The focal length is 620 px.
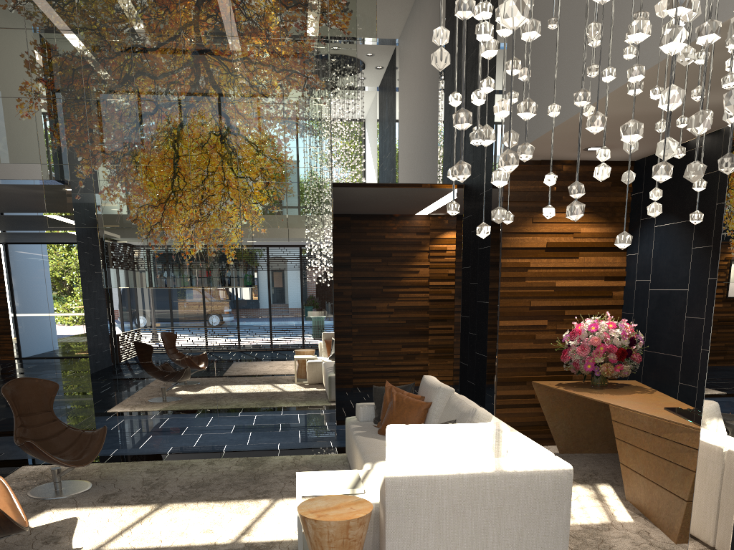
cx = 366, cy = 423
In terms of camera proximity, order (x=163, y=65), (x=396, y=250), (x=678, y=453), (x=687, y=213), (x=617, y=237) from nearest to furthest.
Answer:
(x=617, y=237), (x=678, y=453), (x=687, y=213), (x=163, y=65), (x=396, y=250)

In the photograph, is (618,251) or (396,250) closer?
(618,251)

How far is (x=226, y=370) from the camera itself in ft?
23.8

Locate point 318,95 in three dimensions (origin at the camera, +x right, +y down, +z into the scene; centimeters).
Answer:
(-46, -313, 590)

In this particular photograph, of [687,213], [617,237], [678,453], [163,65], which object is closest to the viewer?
[617,237]

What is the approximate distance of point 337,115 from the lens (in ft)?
22.4

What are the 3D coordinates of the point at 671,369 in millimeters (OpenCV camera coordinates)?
(2685, -471, 5441)

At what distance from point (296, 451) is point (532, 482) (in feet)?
11.3

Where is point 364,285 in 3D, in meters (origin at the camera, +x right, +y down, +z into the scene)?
(-0.04, -2.25, 10.09)

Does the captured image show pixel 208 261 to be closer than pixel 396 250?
Yes

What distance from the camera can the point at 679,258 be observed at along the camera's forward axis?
17.4ft

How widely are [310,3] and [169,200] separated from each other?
7.33 feet

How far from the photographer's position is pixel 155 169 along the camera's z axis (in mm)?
5875

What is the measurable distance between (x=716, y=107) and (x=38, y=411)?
18.4 feet

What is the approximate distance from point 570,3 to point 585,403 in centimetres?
330

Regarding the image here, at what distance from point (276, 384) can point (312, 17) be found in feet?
12.3

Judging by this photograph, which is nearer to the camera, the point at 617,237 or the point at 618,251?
the point at 617,237

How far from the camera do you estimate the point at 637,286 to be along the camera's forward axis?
19.5 feet

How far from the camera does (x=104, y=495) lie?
4.99m

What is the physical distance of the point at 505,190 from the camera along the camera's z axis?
19.2ft

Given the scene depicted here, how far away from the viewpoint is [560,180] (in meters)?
5.88

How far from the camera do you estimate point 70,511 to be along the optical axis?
4.64m

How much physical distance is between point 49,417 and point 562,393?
15.3ft
